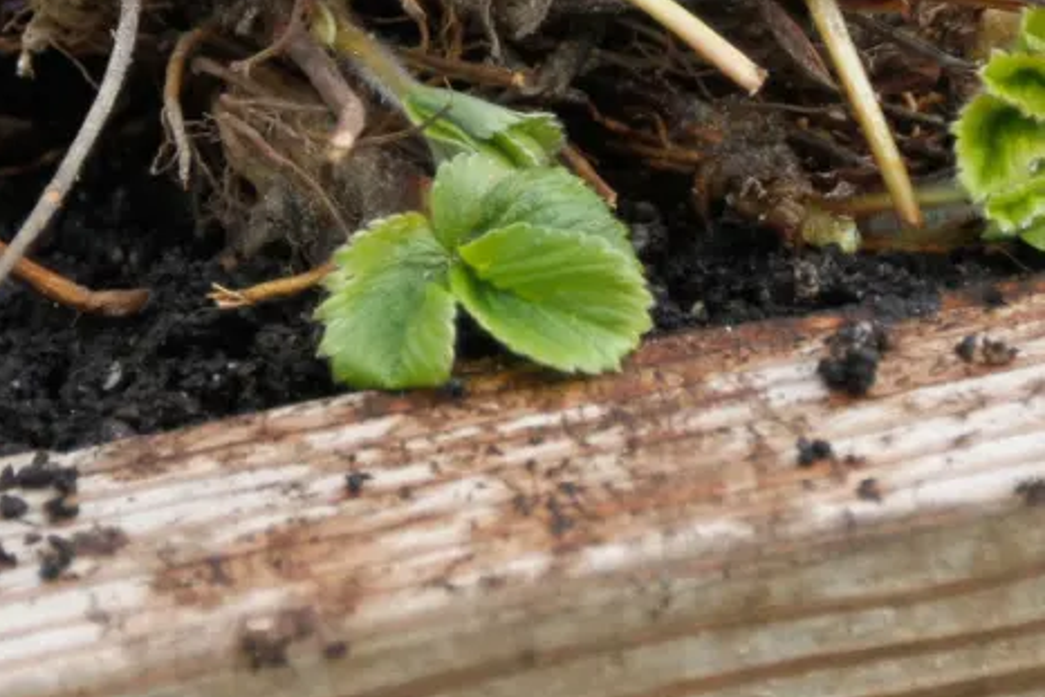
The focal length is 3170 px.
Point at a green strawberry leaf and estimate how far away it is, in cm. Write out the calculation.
Location: (557, 296)
Edges: (465, 267), (649, 326)
Span in pixels = √((649 − 465)² + (326 − 267)²) = 193 px
Physical span ≈ 2.1 cm
Depth = focal length × physical span / span in pixels = 3170 × 2.1 / 193 = 34.5 cm
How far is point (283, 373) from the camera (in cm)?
37.2
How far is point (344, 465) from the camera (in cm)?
34.4
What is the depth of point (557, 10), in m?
0.387
